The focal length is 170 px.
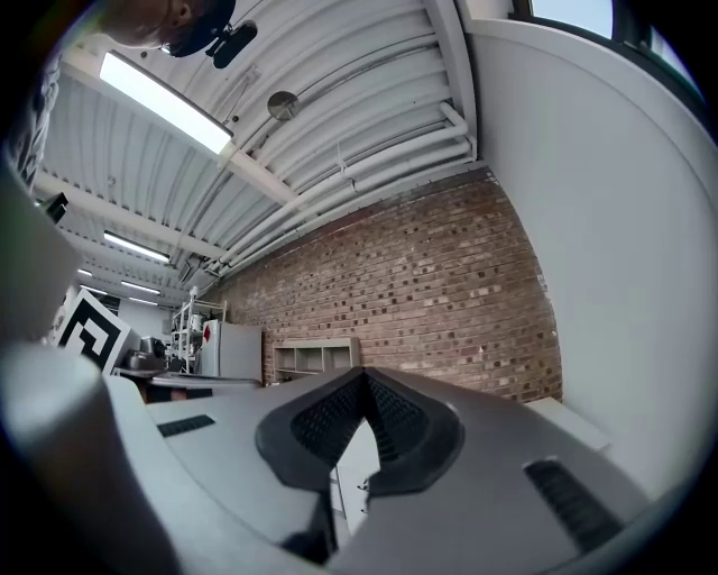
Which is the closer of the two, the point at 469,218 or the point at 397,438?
the point at 397,438

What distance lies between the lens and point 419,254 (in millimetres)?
1200

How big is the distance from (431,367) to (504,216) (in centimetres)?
118.1

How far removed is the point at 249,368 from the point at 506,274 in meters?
2.369

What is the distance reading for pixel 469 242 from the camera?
1.052 m

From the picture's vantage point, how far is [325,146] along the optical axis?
1201mm

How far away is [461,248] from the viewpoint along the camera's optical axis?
1068 mm

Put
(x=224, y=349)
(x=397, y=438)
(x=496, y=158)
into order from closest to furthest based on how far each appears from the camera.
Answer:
(x=397, y=438)
(x=496, y=158)
(x=224, y=349)

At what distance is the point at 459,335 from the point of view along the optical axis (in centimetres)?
96.2

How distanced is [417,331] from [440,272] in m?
0.433

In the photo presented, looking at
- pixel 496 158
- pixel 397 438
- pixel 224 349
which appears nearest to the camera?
pixel 397 438

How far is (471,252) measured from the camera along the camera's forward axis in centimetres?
103.2

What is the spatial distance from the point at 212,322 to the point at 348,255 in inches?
58.77

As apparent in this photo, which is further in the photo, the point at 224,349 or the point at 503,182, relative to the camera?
the point at 224,349

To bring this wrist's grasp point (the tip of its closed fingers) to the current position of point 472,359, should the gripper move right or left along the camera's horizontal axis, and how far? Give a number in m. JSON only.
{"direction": "right", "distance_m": 0.671}

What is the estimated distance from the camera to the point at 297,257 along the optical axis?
1795mm

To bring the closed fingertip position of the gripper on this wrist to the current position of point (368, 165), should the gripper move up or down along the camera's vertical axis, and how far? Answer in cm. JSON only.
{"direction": "up", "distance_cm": 93.7}

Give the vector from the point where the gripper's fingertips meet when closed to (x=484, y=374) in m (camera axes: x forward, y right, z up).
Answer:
(0.731, 0.732, -0.472)

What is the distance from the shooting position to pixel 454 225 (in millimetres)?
1121

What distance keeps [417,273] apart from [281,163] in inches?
62.54

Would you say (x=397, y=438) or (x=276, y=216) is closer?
(x=397, y=438)

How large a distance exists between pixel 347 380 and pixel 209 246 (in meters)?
3.294

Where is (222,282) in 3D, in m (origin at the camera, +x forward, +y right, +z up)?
(2.777, -2.795, 0.109)

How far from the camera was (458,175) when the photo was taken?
1.182 meters

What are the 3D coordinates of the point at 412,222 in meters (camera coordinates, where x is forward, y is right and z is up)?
(1.279, 0.382, 0.520)

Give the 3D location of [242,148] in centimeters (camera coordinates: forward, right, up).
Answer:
(106.7, -108.8, 124.7)

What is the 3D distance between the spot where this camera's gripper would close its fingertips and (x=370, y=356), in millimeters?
1171
